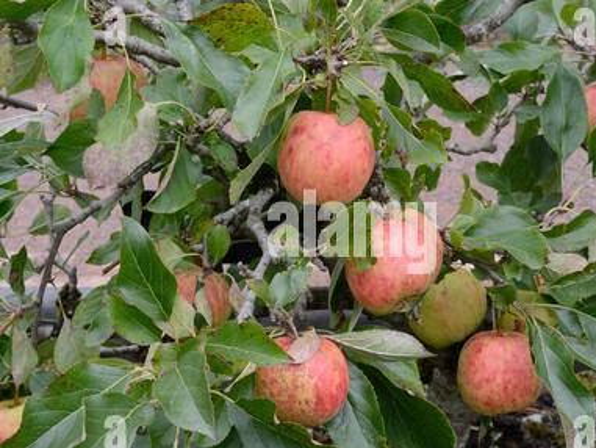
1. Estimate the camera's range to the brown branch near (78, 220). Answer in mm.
About 1189 millimetres.
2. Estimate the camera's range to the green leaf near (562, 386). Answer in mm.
About 1119 millimetres.
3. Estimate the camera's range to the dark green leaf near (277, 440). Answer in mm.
About 1021 millimetres.
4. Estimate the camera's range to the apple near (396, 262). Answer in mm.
About 1080 millimetres.
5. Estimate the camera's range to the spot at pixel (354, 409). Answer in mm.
About 1086 millimetres.
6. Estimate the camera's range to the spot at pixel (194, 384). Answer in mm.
About 963 millimetres.
